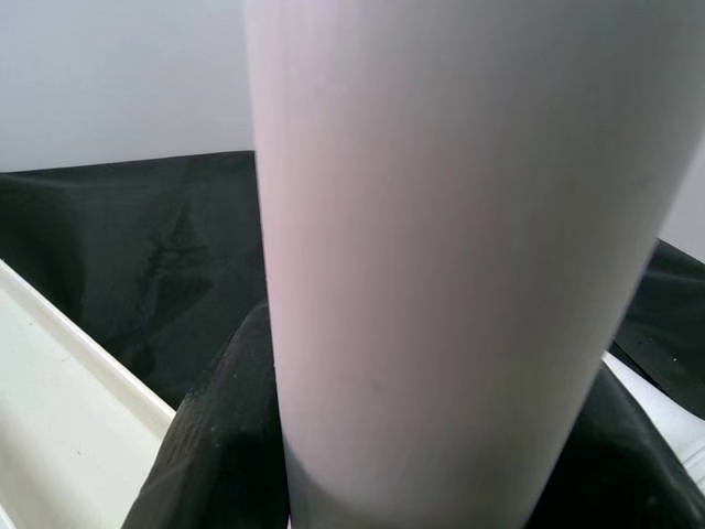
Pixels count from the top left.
Of the two, pixel column 130, row 408 and the leg at column 442, row 277, which one is farther back? Pixel column 130, row 408.
Of the two, pixel column 79, row 389 and pixel column 288, row 447, which one is farther back? Pixel column 79, row 389.
Of the two, pixel column 257, row 389 and pixel column 76, row 444, which one is farther back? Pixel column 76, row 444.
Range to pixel column 458, row 281? 0.054 m.
